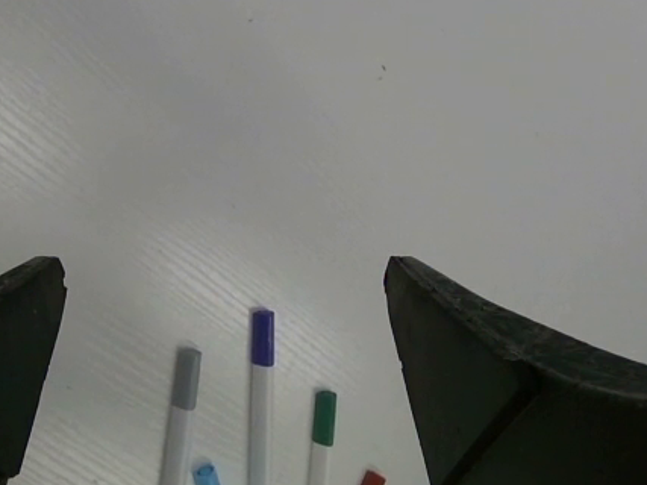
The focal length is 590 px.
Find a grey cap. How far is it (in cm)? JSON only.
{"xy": [190, 358], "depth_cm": 31.9}
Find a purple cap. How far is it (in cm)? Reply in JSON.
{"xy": [264, 346], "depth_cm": 33.7}
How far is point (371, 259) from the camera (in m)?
0.37
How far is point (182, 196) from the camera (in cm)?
31.9
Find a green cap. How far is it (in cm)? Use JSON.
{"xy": [325, 408], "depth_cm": 35.6}
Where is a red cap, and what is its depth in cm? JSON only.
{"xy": [371, 484], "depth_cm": 37.2}
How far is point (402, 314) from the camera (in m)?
0.14
